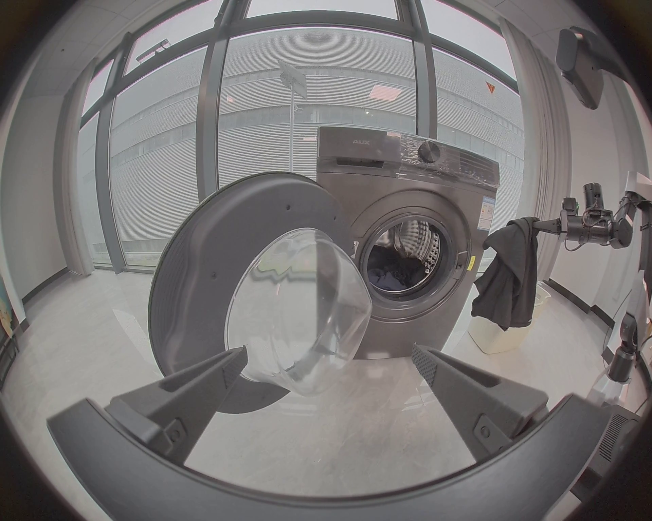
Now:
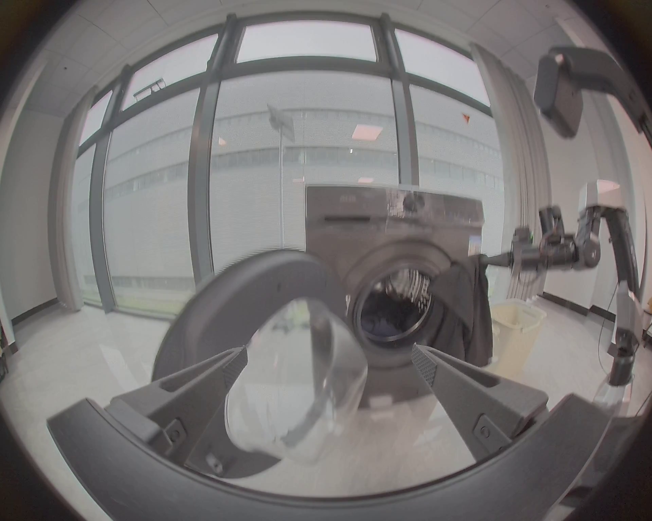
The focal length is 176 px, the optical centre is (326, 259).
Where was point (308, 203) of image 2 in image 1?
[320, 144]
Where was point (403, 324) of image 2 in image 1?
[409, 280]
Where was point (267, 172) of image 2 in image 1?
[278, 129]
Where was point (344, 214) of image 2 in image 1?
[357, 158]
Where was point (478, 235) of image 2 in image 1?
[492, 198]
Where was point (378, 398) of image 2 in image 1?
[375, 353]
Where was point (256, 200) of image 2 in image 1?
[266, 157]
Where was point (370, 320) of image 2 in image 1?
[375, 273]
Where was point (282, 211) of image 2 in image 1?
[292, 168]
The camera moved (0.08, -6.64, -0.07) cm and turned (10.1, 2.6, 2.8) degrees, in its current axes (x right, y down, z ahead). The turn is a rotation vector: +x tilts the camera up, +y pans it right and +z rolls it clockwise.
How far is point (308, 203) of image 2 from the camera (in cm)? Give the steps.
Same point in image 1: (320, 144)
Lens distortion: too large to triangulate
Depth ≈ 43.0 cm
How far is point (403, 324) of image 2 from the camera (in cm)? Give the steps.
Same point in image 1: (409, 280)
Lens distortion: too large to triangulate
Depth ≈ 67.8 cm
